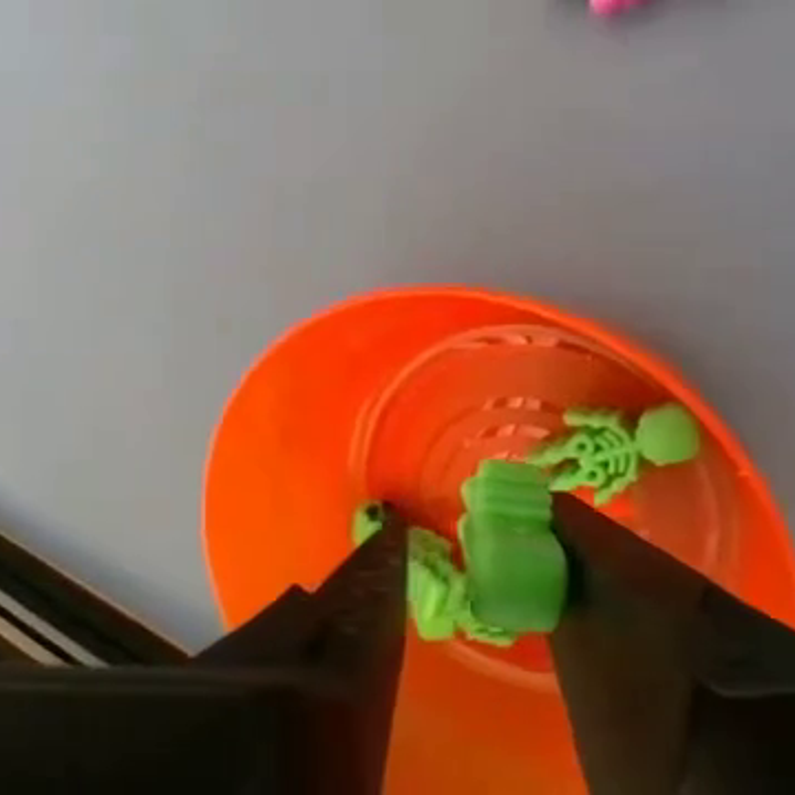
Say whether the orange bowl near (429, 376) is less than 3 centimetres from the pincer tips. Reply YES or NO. NO
